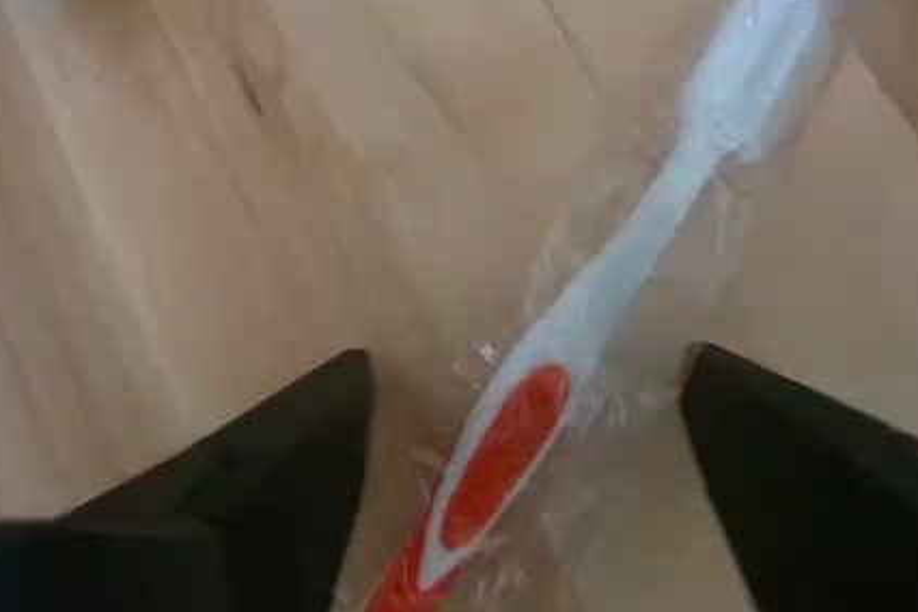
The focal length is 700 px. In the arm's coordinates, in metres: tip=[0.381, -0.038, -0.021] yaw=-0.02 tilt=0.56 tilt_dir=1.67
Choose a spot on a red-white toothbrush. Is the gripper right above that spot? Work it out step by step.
Red-white toothbrush: at (511, 427)
Going straight down, the gripper lands at: (537, 374)
Gap right in the picture ≈ -0.004 m
Gap up in the picture ≈ -0.008 m
Picture right, in the arm's axes = (cos(yaw), sin(yaw)) = (cos(-0.02), sin(-0.02)) = (1.000, -0.020)
Picture up, in the arm's axes = (-sin(yaw), cos(yaw)) = (0.020, 1.000)
Move = gap right × picture right + gap up × picture up = -0.004 × (1.000, -0.020) + (-0.008) × (0.020, 1.000) = (-0.004, -0.008) m
Goal = tip + move = (0.381, -0.038) + (-0.004, -0.008) = (0.377, -0.046) m
Distance to move = √((-0.004)² + (-0.008)²) = 0.009 m
Lined up (within 0.02 m)? 0.009 < 0.02, so yes
